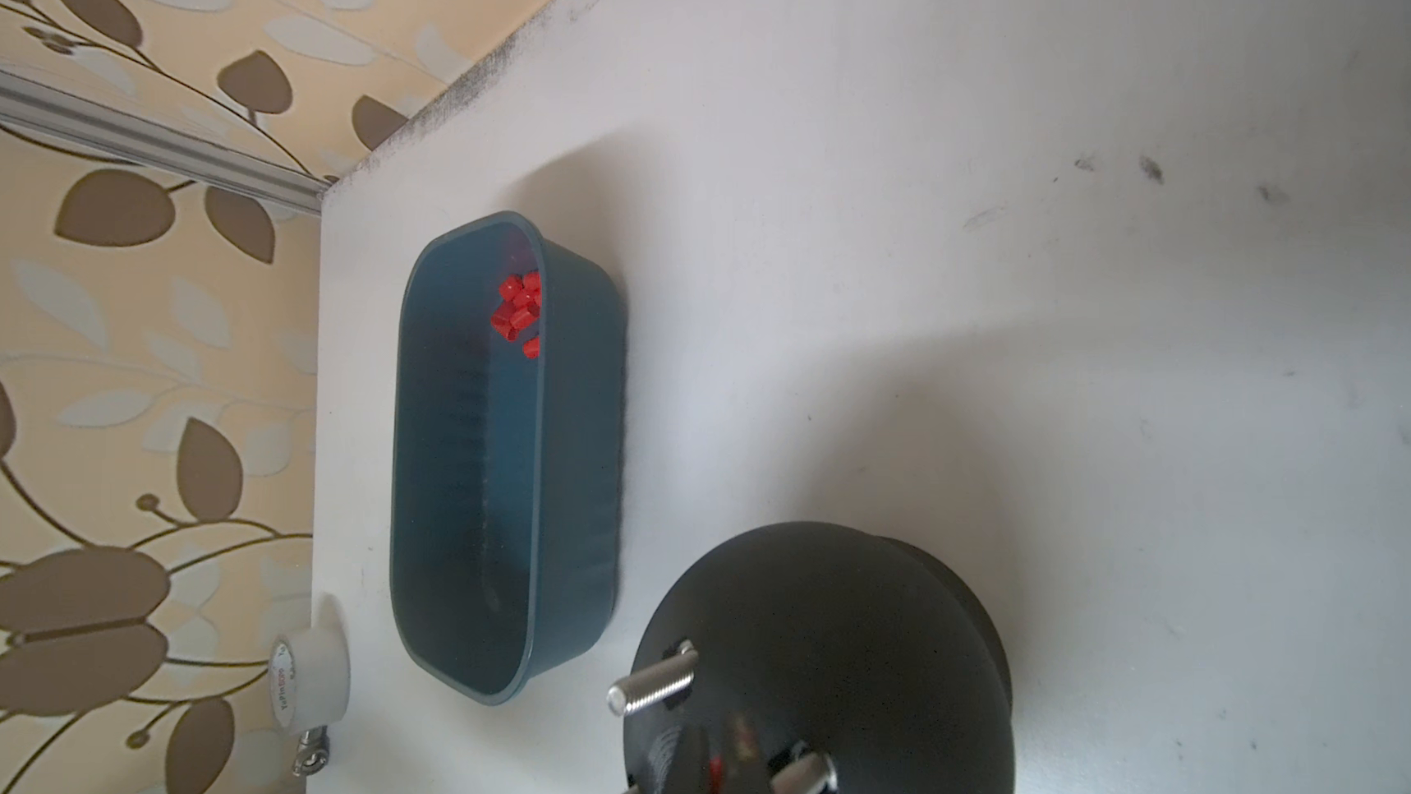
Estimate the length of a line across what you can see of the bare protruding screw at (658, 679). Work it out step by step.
Real span ≈ 2.6 cm
Opposite edges: (610, 709), (698, 656)
Span in pixels = √((698 - 610)² + (709 - 656)²) = 103 px
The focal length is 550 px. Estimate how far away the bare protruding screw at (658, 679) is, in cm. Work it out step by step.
Depth = focal length · real span / span in pixels = 550 · 2.6 / 103 = 13.9 cm
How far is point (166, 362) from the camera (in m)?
0.617
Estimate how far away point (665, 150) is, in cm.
31.9
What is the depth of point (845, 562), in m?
0.156
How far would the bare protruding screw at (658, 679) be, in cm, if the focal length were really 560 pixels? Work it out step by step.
Depth = focal length · real span / span in pixels = 560 · 2.6 / 103 = 14.1 cm
